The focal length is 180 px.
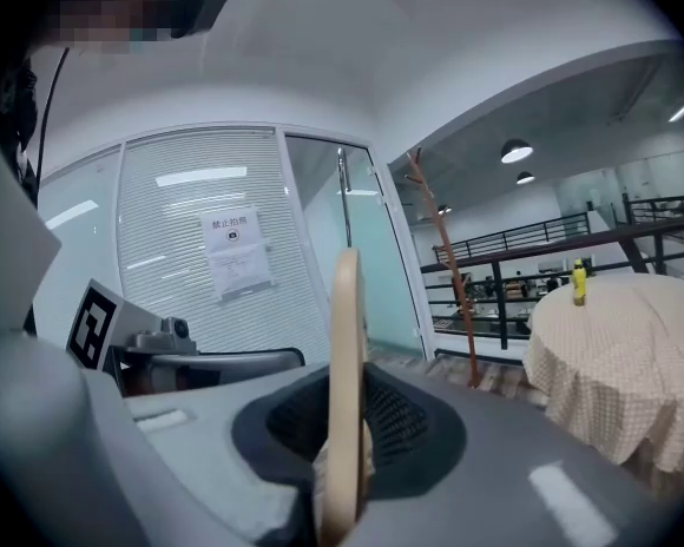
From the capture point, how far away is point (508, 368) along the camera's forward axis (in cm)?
108.2

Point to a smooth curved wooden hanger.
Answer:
[347, 341]

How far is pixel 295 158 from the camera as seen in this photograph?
4.341 feet

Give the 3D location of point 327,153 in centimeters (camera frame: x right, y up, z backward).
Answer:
(-14.9, 111.8, -148.9)

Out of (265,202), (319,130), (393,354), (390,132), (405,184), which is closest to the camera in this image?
(265,202)

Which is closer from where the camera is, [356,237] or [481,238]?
[356,237]

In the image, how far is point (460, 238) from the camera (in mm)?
6716

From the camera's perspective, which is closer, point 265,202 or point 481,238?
point 265,202

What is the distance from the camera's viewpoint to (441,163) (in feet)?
14.675

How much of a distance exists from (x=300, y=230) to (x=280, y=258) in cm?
24.1

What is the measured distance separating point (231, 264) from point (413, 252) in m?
1.588

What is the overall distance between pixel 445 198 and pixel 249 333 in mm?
7856

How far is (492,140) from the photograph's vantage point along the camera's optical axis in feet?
10.132

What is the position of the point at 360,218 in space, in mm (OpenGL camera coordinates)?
(215, 658, -2076)

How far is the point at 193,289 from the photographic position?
0.815 metres

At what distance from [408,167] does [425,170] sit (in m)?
0.741

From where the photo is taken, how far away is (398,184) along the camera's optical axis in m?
5.346

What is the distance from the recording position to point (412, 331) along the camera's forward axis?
1.827 meters
